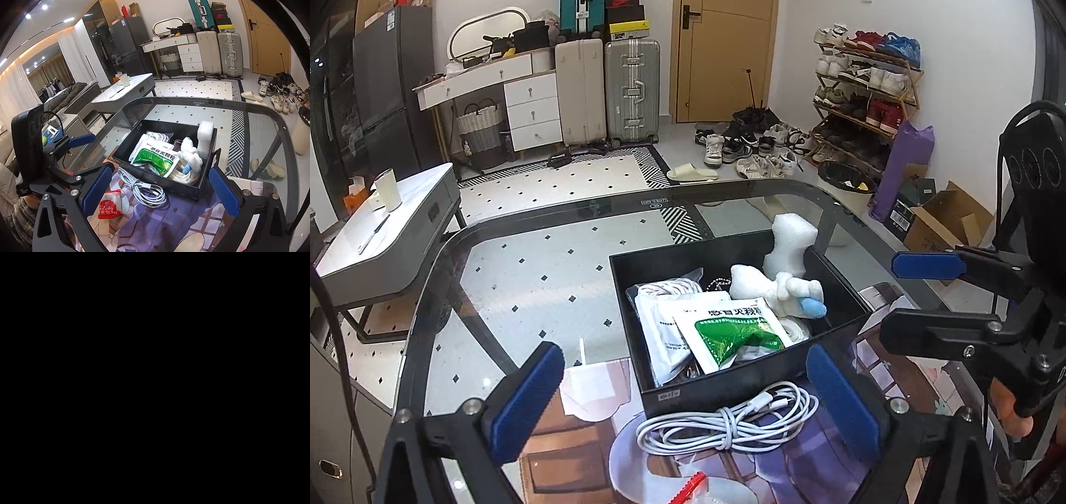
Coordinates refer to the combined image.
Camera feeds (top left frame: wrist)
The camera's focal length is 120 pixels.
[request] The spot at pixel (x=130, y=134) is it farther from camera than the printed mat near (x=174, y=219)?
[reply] Yes.
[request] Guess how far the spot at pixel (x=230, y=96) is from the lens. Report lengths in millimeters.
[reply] About 1111 millimeters.
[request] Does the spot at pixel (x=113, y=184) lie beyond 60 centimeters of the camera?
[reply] No.
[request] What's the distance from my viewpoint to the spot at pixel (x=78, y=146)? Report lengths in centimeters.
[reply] About 18.9 centimeters.
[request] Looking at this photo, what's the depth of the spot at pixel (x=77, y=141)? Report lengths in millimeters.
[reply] About 186 millimeters.
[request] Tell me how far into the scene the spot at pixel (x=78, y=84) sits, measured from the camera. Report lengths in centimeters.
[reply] About 142.8 centimeters.
